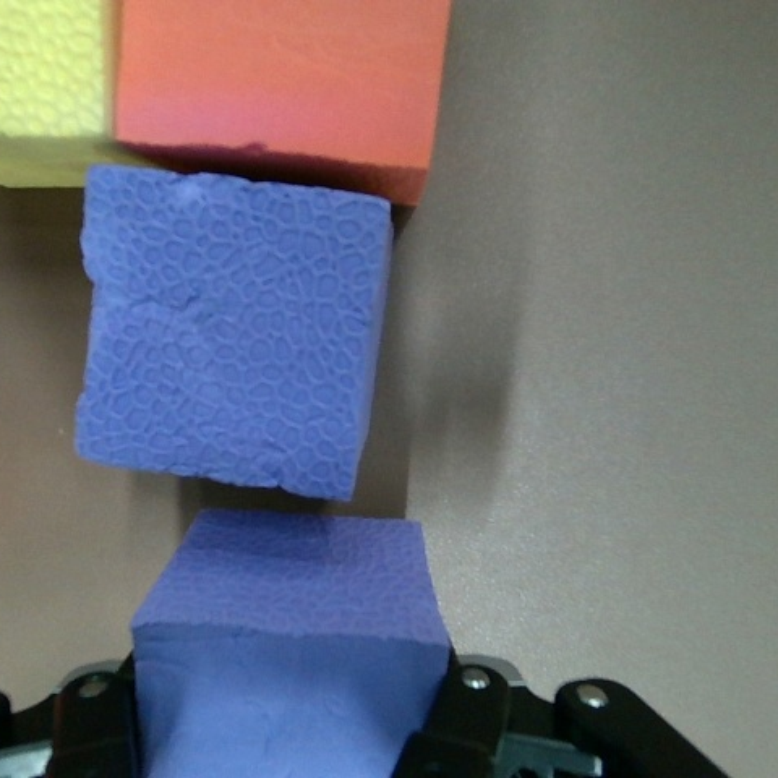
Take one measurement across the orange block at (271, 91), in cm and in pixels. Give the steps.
Real size ≈ 6.0 cm
Edge pixels: (118, 82), (436, 102)
Size in pixels = √((436 − 118)² + (102 − 82)²) = 319 px
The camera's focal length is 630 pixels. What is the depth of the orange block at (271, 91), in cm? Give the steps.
Depth = focal length × real size ÷ size in pixels = 630 × 6.0 ÷ 319 = 11.8 cm
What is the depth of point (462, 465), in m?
0.18
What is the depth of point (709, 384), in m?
0.17
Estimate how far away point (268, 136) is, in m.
0.12
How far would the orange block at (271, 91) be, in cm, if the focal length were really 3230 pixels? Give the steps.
Depth = focal length × real size ÷ size in pixels = 3230 × 6.0 ÷ 319 = 60.8 cm
